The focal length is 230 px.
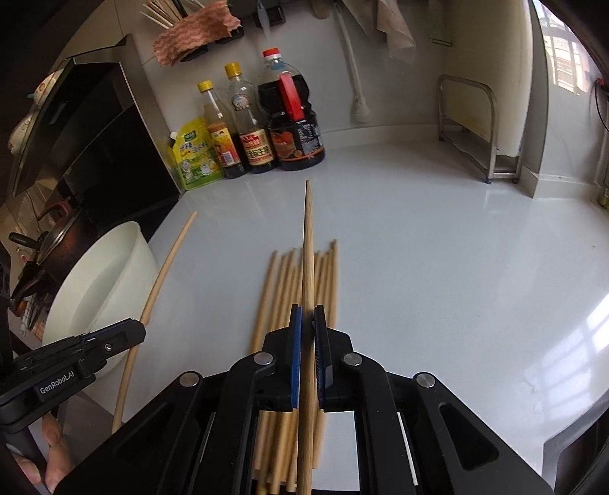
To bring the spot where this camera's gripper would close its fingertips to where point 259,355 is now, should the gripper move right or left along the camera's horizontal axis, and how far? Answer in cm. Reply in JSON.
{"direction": "left", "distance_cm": 1.8}

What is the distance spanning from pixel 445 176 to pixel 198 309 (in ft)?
1.389

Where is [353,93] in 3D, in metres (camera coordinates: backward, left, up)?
(-0.407, -0.104, 0.359)

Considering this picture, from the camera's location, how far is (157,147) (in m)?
0.440

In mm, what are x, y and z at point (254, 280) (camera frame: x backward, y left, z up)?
(-268, 59, -24)

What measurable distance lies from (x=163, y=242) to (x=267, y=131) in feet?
1.018

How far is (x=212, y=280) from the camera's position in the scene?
0.286 meters

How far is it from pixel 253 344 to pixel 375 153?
1.391 feet

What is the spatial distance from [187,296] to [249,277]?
9.3 cm

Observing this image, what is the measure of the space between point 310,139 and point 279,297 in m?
0.320

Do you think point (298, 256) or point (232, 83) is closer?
point (298, 256)

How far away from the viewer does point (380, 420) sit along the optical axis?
1.96 inches

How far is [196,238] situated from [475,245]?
0.414 meters

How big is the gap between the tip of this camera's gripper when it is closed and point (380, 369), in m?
0.062

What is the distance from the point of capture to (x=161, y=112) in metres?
0.433

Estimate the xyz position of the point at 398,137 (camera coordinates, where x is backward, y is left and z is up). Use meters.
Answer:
(-0.455, -0.213, 0.281)

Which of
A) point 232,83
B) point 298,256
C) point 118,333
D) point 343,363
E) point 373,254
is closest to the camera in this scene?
point 343,363

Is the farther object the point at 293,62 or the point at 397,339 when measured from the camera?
the point at 293,62

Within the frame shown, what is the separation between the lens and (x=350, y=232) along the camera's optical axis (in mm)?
286

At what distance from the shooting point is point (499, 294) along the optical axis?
0.173m

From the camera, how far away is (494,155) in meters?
0.251

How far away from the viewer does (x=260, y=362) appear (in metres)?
0.075

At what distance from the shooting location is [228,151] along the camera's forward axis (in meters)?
0.457

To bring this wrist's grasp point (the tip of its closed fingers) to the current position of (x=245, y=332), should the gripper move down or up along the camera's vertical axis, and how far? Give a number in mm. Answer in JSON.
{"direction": "down", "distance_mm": 37}

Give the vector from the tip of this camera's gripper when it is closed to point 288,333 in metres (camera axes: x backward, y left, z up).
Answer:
(0.034, 0.008, 0.005)

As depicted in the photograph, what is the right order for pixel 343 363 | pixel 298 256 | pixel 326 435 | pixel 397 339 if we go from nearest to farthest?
pixel 343 363, pixel 326 435, pixel 397 339, pixel 298 256
